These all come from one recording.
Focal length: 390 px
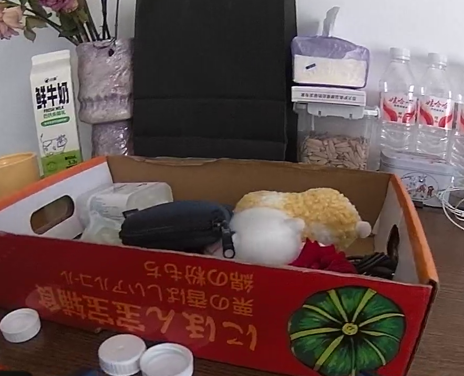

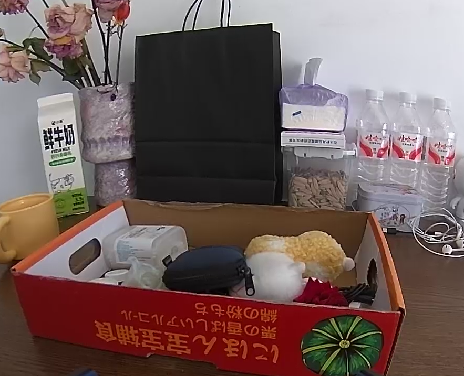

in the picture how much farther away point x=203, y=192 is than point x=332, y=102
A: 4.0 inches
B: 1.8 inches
A
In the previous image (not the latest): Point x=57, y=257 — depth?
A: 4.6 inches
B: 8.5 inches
B
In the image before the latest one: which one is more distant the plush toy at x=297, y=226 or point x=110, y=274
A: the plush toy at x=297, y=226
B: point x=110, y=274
A
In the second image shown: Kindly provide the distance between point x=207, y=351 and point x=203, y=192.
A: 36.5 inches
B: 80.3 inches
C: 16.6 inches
C
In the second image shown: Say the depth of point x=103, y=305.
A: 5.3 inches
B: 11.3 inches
B
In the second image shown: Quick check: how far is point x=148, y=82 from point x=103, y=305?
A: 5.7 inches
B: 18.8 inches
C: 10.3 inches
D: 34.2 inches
B
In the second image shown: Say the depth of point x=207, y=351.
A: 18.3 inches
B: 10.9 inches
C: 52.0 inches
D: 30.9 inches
B
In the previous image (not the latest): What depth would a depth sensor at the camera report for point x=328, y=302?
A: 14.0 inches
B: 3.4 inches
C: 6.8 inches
C
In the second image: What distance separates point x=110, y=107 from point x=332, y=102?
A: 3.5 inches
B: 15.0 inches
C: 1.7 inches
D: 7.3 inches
B
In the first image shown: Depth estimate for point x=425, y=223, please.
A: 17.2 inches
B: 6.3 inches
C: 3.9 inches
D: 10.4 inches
A
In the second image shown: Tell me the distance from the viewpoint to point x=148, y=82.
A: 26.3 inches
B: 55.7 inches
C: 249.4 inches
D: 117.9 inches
A
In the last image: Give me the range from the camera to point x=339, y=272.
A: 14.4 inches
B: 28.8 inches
A
